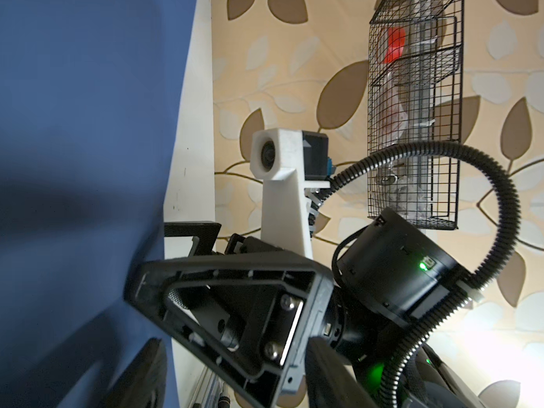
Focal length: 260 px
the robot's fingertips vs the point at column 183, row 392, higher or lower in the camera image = higher
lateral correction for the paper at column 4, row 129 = left
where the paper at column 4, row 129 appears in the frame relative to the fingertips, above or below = above
